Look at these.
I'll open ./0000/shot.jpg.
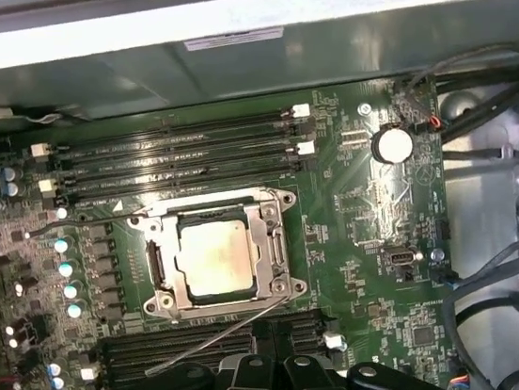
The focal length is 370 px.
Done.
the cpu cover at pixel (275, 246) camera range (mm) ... 224
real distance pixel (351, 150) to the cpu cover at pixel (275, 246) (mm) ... 74
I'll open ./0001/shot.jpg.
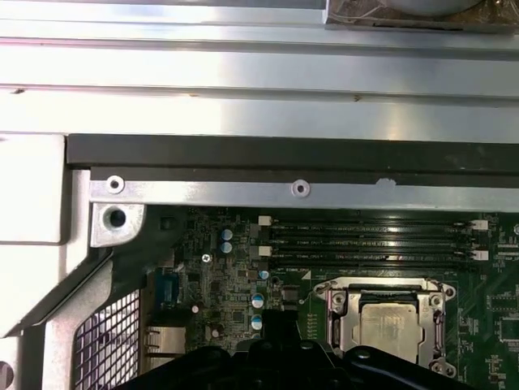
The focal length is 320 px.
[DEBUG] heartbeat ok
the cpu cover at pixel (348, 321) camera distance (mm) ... 224
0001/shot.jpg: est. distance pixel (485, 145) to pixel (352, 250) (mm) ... 155
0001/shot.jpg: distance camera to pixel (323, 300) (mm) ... 231
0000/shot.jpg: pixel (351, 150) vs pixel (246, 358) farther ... pixel (351, 150)
